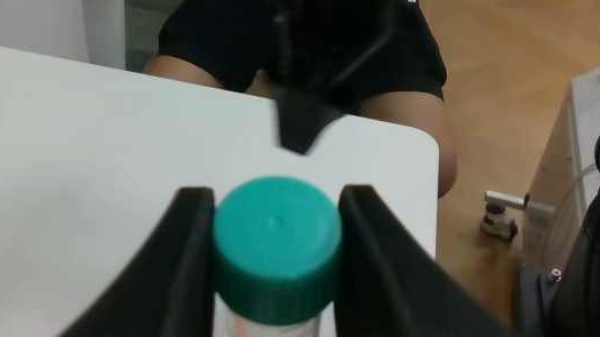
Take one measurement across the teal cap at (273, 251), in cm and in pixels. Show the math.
Physical size ≈ 1.8 cm
Endpoints: (215, 251), (338, 251)
Size in the image = 338 - 215 = 123 px
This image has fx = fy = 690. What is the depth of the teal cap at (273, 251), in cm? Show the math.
Distance = focal length · physical size / size in the image = 690 · 1.8 / 123 = 10.1 cm
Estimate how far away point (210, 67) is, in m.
1.087
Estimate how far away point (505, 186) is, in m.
1.626
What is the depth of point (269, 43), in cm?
112.3
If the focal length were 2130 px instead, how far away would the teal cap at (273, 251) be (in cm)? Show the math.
Distance = focal length · physical size / size in the image = 2130 · 1.8 / 123 = 31.2 cm
